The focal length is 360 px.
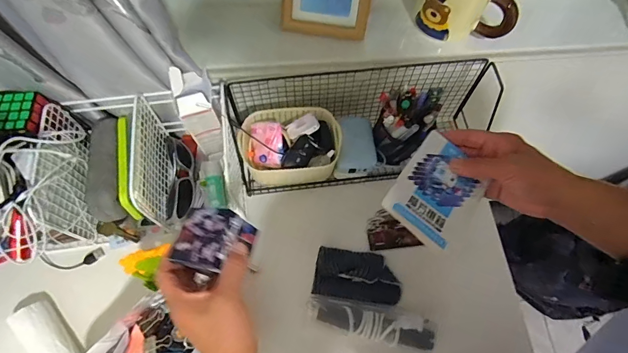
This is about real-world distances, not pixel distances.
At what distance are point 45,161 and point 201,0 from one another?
306 mm

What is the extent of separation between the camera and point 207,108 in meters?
0.49

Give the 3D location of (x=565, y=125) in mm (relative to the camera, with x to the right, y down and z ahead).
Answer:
(751, -152, 1073)

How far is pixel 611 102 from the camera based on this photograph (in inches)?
37.88

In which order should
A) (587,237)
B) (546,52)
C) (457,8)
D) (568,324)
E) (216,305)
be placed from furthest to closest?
(568,324) > (546,52) > (457,8) > (587,237) > (216,305)

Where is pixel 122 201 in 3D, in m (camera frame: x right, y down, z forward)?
(-0.264, 0.035, 0.497)

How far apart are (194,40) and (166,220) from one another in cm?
27.8

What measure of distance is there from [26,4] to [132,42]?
93 mm

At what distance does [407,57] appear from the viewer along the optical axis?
0.53 m

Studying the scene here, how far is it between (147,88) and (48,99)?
13.5cm

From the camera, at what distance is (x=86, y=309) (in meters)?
0.54

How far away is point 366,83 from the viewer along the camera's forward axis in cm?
55.6

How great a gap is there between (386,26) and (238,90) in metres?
0.24

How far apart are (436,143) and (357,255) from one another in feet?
0.82

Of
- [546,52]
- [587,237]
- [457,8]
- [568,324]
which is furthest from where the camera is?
[568,324]

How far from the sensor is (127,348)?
464 millimetres

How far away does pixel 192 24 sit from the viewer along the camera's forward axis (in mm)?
533

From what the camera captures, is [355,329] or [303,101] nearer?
[355,329]

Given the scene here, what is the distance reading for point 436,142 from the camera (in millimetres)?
396

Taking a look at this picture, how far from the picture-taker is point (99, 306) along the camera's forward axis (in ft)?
1.76

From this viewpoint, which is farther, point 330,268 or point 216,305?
point 330,268

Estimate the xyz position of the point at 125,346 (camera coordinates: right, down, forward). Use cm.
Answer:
(-24.4, 21.9, 46.6)
